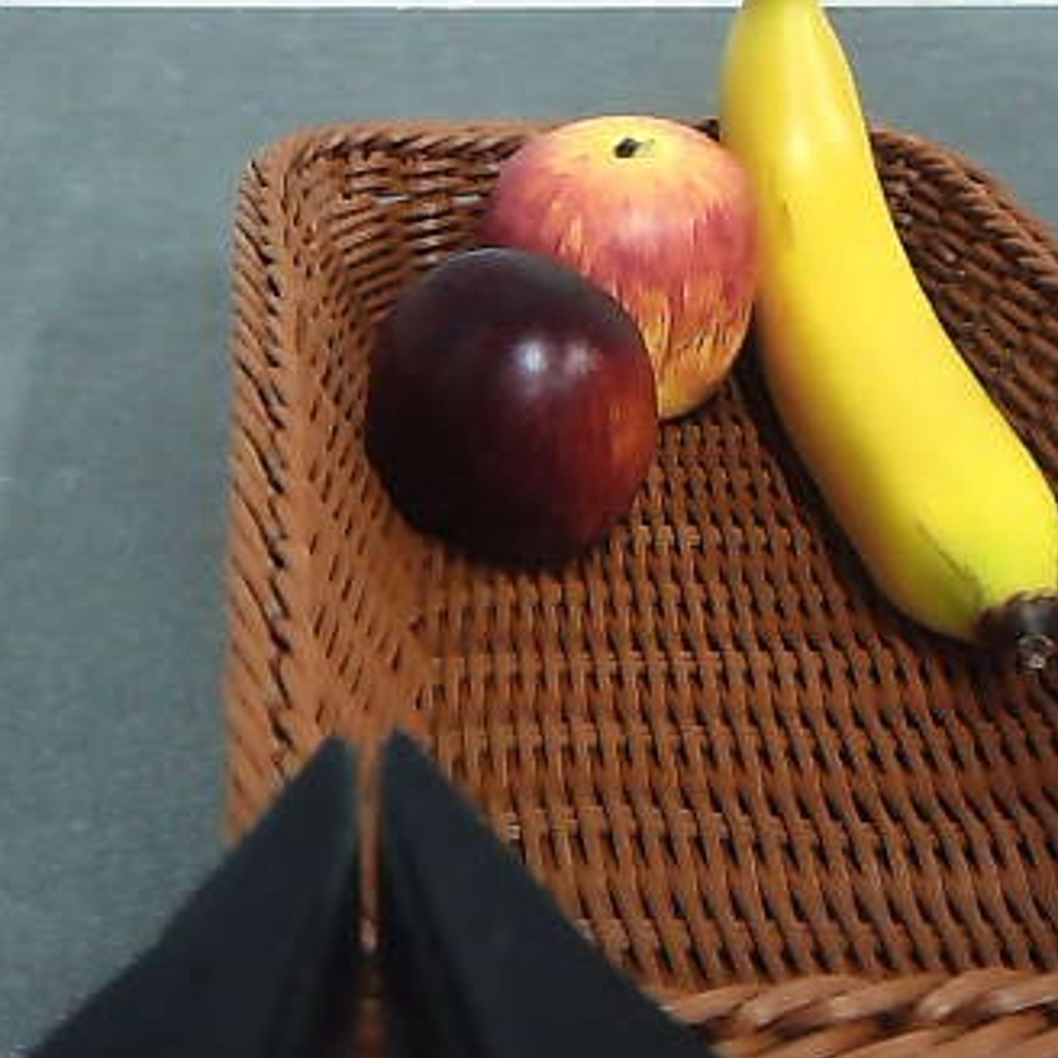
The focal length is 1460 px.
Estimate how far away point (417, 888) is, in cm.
9.5
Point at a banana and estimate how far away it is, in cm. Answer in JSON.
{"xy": [872, 343], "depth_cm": 33.0}
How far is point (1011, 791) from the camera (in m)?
0.275
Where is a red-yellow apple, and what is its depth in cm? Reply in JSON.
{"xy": [627, 240], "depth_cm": 33.5}
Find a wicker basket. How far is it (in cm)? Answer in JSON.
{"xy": [737, 778], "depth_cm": 27.5}
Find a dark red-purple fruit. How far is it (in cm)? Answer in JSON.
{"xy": [511, 398], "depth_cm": 29.4}
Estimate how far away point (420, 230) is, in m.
0.408
